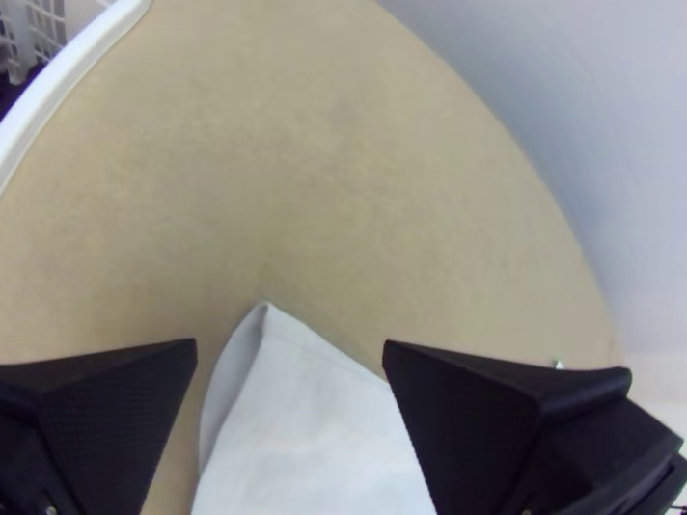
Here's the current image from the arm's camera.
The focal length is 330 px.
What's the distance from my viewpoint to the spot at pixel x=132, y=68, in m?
0.136 meters.
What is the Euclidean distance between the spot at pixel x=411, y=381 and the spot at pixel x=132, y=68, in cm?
20.1 centimeters.
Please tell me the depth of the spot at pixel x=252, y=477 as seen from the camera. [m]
0.150 meters.
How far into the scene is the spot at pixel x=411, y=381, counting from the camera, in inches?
3.7 inches.
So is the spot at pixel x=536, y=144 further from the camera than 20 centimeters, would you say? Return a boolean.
True
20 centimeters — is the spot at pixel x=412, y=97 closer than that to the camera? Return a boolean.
False
